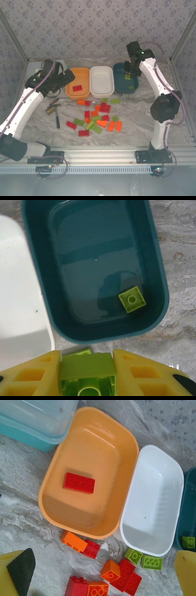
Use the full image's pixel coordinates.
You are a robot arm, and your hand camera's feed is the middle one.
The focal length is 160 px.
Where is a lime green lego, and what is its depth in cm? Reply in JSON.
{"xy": [85, 368], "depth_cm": 7.9}
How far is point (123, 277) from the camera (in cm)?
26.6
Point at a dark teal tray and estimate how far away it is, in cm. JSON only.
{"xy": [93, 253], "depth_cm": 27.2}
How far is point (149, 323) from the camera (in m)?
0.215
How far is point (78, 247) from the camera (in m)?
0.275
